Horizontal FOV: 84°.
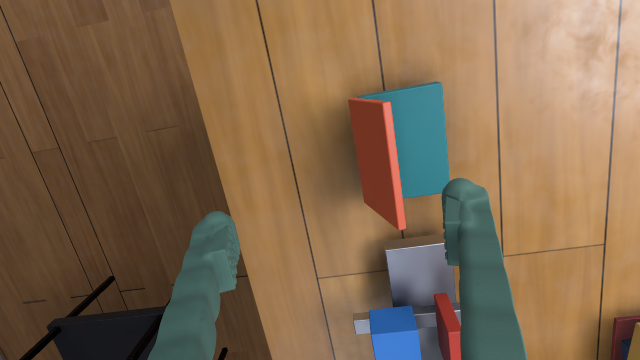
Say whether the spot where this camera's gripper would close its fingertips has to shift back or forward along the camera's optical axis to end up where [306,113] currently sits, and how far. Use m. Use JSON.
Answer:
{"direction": "forward", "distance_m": 0.311}

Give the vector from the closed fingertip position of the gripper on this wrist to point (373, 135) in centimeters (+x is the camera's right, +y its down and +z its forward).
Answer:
(5.0, -6.7, 21.8)

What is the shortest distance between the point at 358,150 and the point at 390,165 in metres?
0.088

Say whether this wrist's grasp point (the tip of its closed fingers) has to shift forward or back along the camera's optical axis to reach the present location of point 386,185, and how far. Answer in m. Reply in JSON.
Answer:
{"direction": "forward", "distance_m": 0.218}

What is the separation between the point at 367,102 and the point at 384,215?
13.2 cm

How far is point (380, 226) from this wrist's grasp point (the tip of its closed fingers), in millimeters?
369

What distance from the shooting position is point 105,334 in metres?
1.205

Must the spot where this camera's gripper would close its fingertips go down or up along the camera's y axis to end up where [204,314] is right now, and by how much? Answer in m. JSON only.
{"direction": "down", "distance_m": 0.020}

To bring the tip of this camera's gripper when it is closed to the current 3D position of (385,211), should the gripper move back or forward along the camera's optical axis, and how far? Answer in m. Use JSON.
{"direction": "forward", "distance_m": 0.241}

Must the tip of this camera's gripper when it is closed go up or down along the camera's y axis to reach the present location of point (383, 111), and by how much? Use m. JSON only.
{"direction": "up", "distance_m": 0.086}

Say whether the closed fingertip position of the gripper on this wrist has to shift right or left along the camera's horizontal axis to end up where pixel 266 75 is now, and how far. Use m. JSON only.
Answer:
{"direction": "left", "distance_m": 0.078}

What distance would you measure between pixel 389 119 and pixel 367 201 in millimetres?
143

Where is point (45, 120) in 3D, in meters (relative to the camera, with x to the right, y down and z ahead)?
(-1.187, -0.257, 1.548)

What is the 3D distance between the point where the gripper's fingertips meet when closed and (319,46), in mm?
339

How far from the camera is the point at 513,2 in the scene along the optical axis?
423mm

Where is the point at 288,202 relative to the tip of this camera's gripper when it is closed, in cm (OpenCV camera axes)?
(-5.5, 1.5, 35.5)

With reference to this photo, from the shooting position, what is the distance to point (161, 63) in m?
1.435

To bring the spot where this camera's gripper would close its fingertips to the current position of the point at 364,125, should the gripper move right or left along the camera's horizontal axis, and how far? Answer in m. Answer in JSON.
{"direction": "right", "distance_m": 0.043}

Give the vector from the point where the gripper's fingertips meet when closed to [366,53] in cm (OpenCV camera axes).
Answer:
(5.1, -17.9, 28.1)

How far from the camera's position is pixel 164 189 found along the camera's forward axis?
1613 millimetres
